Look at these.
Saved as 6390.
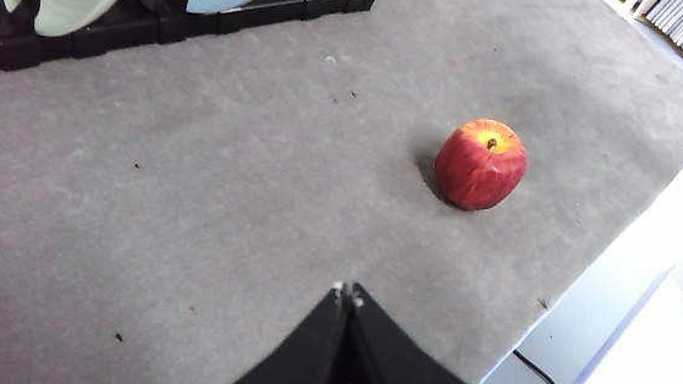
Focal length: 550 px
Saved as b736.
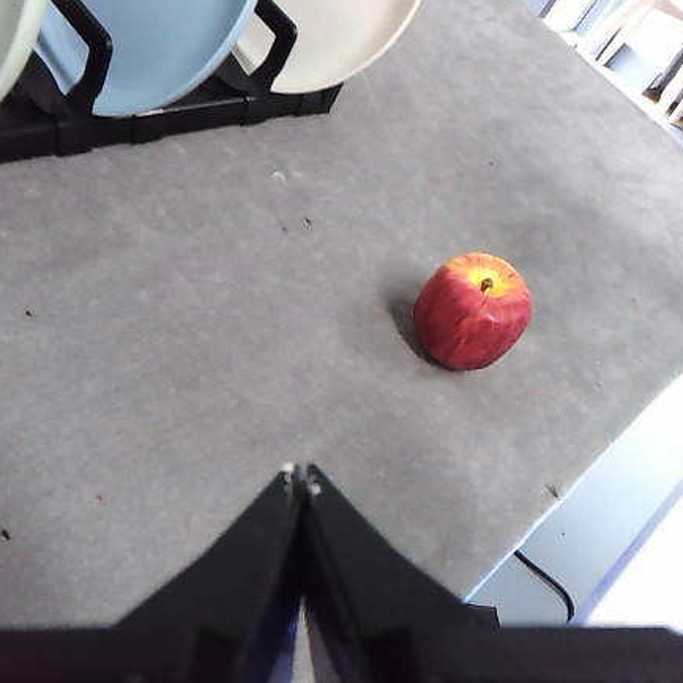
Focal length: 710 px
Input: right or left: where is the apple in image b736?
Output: Right.
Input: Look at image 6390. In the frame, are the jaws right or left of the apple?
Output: Left.
